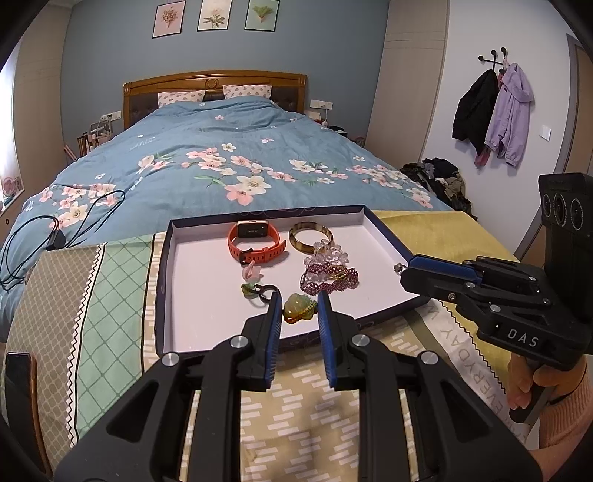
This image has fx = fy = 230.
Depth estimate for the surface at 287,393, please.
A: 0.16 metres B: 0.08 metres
A
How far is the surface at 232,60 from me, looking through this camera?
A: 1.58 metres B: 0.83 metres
A
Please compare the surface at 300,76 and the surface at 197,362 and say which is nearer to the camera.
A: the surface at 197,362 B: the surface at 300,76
A
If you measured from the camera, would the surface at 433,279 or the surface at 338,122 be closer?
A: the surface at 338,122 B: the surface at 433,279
B
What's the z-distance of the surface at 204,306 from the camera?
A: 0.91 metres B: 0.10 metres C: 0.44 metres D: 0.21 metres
D
